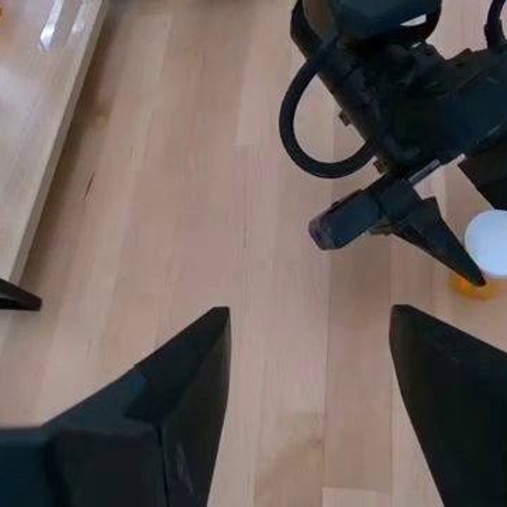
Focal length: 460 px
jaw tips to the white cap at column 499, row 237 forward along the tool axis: 18.2 centimetres.
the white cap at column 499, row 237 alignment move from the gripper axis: Right by 13.3 centimetres, down by 3.8 centimetres.
